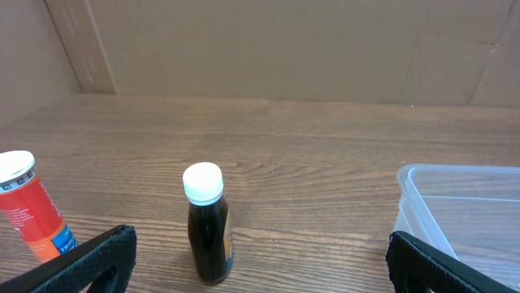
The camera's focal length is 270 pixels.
### If the gripper must move toward the white cap at pixel column 203, row 181, should it shift left or right in this view?
left

### From the camera's view, is it false that the white cap at pixel column 203, row 181 is to the right of the gripper?
yes

### Scanning the photo from its right edge to its left, does the centre come after or before the container at pixel column 459, row 203?
after

